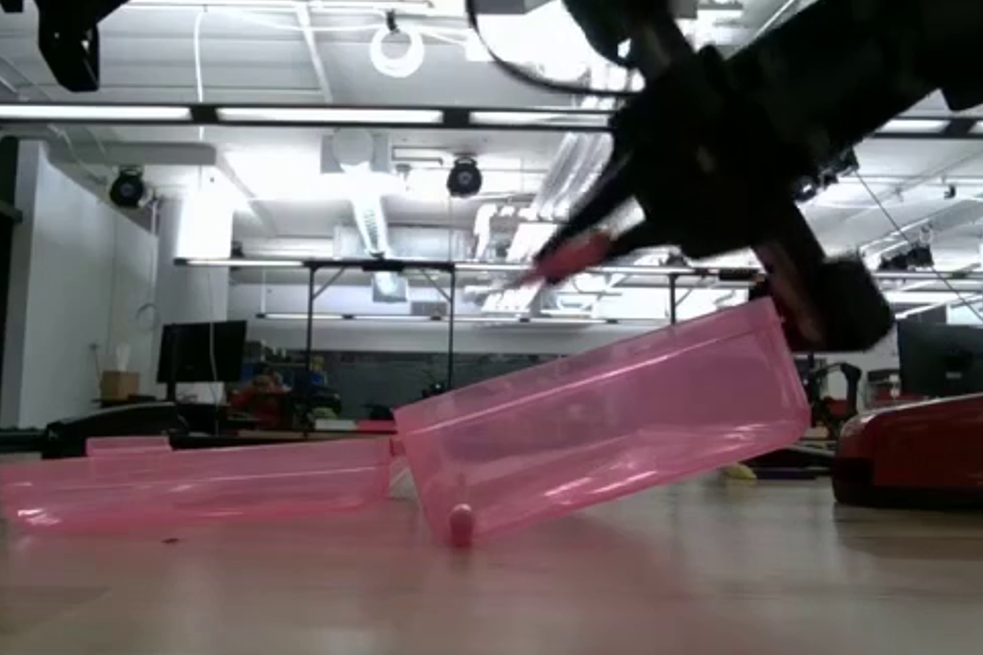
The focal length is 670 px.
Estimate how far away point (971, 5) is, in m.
0.247
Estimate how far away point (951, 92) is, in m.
0.294
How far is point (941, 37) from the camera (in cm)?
24.7
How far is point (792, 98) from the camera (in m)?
0.239
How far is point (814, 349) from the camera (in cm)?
26.7
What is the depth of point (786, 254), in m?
0.267
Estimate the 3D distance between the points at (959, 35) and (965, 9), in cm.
0.9
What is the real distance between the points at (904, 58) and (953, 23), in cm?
2.4
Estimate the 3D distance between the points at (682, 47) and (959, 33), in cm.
10.1
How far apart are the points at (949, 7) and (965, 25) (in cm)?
1.0
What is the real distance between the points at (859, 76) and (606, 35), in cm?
9.8
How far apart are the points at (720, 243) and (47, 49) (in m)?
0.424
